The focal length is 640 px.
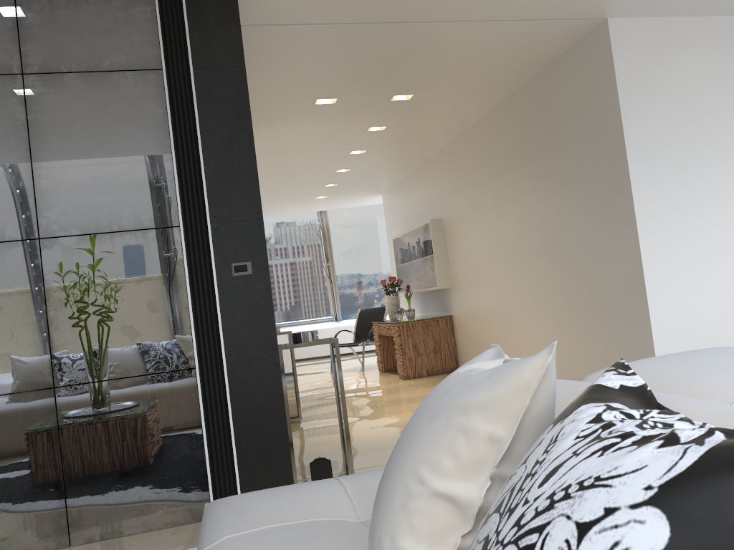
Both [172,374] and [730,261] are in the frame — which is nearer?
[172,374]

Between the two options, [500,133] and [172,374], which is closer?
[172,374]

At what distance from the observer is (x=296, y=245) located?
530 inches

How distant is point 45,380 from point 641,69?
175 inches

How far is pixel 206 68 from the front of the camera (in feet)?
11.7

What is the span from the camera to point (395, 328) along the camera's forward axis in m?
8.34

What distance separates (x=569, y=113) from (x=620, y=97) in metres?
0.65

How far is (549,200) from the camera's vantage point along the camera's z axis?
18.7ft

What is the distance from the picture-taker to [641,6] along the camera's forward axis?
4503 millimetres

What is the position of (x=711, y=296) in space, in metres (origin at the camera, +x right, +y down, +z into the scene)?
(2.53, 0.16, 4.67)

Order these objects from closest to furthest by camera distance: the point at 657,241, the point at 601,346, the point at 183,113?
the point at 183,113 < the point at 657,241 < the point at 601,346

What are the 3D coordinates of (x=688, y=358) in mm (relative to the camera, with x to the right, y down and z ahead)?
(688, 179, 1360)

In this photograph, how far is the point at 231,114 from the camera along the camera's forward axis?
357cm

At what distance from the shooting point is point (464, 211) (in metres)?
7.63

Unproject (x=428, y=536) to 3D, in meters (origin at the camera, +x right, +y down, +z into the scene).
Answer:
(0.09, 0.40, 0.98)

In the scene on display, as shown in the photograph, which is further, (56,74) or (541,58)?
(541,58)

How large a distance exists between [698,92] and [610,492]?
5.01 meters

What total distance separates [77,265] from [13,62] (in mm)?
1116

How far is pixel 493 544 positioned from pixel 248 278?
2.95 metres

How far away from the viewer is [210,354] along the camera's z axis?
347 centimetres

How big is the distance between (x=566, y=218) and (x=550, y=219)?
0.28 m

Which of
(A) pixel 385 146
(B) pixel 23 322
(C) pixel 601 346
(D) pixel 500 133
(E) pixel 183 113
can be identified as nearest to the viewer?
(B) pixel 23 322

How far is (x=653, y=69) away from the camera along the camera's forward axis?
4696 mm
